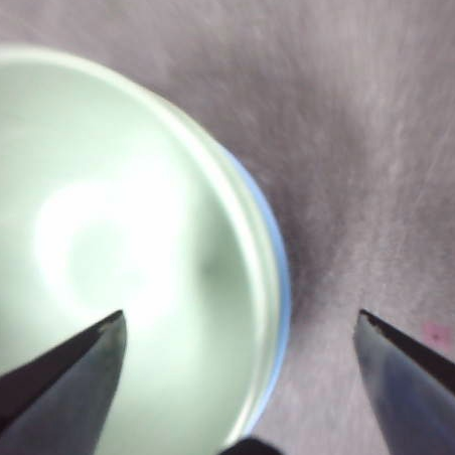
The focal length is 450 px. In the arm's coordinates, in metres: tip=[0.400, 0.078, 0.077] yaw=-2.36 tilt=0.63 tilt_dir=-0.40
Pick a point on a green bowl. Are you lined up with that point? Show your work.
Green bowl: pixel (74, 200)
Spot straight below the gripper: (247, 322)
Error right in the image ≈ -0.086 m
Error up in the image ≈ 0.051 m
Image right, in the arm's axes = (cos(yaw), sin(yaw)) = (cos(-2.36), sin(-2.36)) = (-0.710, -0.704)
Image up, in the arm's axes = (-sin(yaw), cos(yaw)) = (0.704, -0.710)
Move = error right × image right + error up × image up = -0.086 × (-0.710, -0.704) + 0.051 × (0.704, -0.710) = (0.097, 0.024) m
New position = tip + move = (0.400, 0.078) + (0.097, 0.024) = (0.497, 0.102) m
Distance to move = √(0.097² + 0.024²) = 0.100 m
Lined up (within 0.02 m)? 0.100 ≥ 0.02, so no
